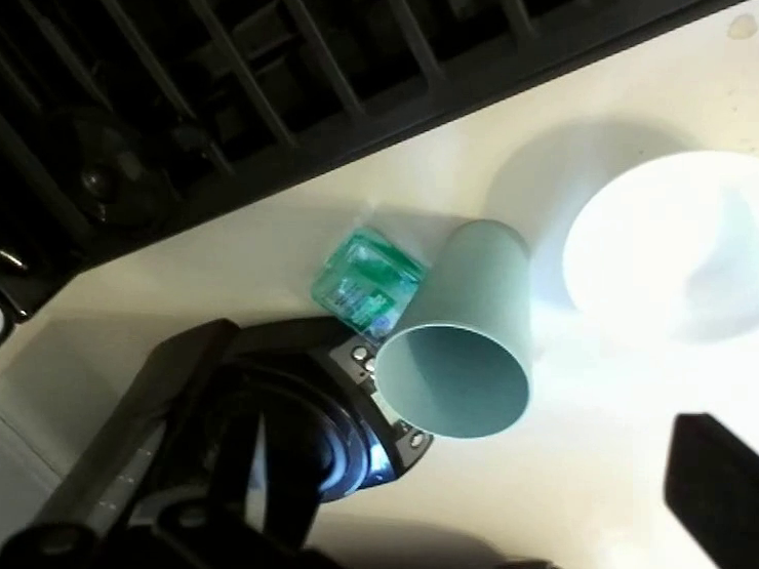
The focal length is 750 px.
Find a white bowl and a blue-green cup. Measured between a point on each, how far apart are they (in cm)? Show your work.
White bowl: pixel (692, 239), depth ≈ 44.9 cm
Blue-green cup: pixel (455, 352), depth ≈ 49.0 cm
Difference across the image ≈ 15.0 cm
Depth difference = 49.0 - 44.9 = 4.1 cm
Straight-line distance = √(difference across the image² + depth difference²) = √(15.0² + 4.1²) = 15.6 cm
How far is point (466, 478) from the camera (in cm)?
66.3
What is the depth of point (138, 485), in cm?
50.2
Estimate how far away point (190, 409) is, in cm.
54.9
